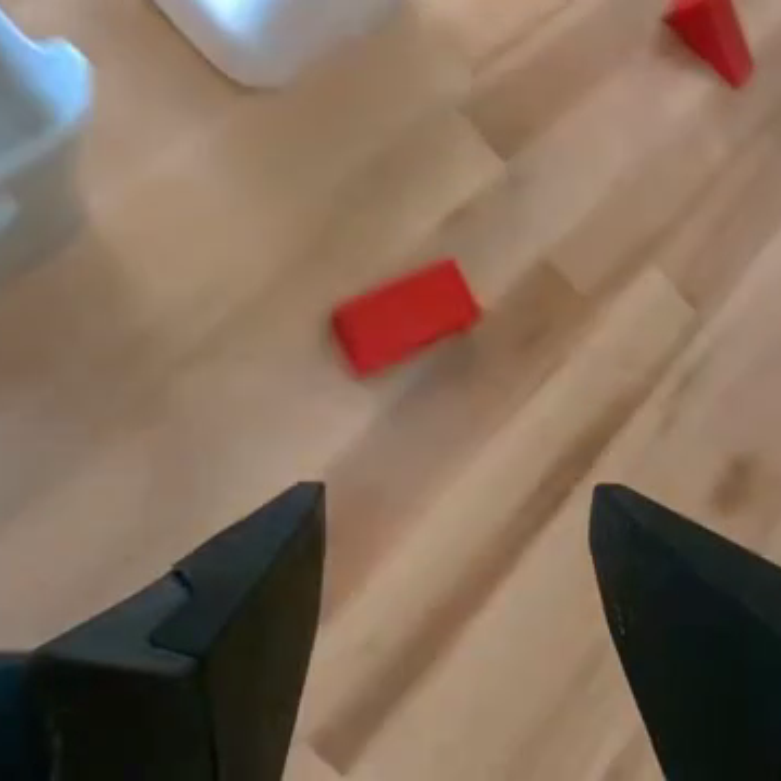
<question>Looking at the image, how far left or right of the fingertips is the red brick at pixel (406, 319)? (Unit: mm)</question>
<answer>11mm to the left</answer>
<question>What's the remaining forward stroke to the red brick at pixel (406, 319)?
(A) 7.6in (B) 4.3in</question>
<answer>(A)</answer>
